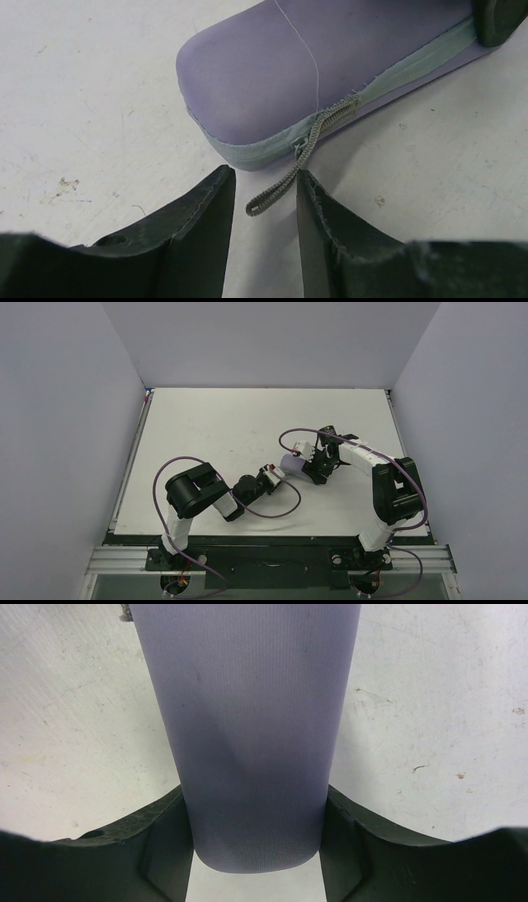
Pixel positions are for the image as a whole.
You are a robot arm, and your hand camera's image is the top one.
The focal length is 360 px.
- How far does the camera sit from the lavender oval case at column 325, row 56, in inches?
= 5.7
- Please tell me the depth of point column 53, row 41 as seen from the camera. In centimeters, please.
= 30.8
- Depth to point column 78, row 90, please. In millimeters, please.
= 267
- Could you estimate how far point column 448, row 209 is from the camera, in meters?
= 0.158
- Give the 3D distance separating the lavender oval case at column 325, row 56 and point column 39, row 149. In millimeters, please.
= 209
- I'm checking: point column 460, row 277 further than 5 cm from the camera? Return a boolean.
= false
